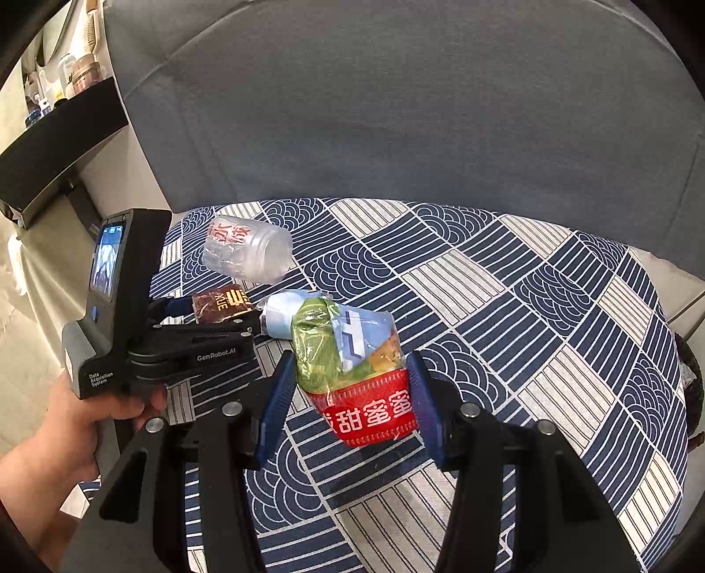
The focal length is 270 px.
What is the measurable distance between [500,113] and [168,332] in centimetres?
34.4

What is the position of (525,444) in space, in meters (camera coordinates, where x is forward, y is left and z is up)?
(0.060, -0.054, -0.046)

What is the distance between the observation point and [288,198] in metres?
0.380

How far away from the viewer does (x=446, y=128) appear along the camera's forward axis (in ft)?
0.770

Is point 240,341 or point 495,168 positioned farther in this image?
point 495,168

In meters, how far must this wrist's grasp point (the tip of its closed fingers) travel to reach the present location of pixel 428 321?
0.105

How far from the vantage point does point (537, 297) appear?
20.6 cm

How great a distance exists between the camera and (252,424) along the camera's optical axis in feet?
0.232

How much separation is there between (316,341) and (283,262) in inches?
6.70

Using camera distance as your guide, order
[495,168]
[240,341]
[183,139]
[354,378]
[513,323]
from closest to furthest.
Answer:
[354,378], [240,341], [513,323], [495,168], [183,139]

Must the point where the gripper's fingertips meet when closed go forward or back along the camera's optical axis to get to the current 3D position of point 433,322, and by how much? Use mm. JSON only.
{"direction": "forward", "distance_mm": 82}

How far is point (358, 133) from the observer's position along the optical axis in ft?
0.900

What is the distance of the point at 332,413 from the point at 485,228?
0.262m

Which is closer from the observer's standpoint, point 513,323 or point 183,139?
point 513,323

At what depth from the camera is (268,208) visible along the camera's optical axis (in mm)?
376

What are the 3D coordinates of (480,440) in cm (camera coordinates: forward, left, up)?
(6.1, -3.7, -4.1)

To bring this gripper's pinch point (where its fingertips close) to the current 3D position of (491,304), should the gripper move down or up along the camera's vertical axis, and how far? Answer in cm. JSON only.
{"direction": "up", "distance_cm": 2.7}

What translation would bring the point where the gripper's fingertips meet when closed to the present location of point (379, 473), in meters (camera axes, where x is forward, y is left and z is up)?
(0.011, -0.018, -0.075)

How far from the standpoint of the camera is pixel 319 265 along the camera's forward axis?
282 mm

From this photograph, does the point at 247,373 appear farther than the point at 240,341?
Yes

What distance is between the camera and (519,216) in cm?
27.4

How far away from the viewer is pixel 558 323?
0.184 meters

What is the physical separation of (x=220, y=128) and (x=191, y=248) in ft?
0.622

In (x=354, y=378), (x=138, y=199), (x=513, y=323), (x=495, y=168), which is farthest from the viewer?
(x=138, y=199)

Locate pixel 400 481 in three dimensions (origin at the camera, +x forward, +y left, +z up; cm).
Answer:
(13.5, -3.1, -11.5)

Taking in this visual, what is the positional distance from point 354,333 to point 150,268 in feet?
0.395

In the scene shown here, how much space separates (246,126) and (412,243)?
0.900 feet
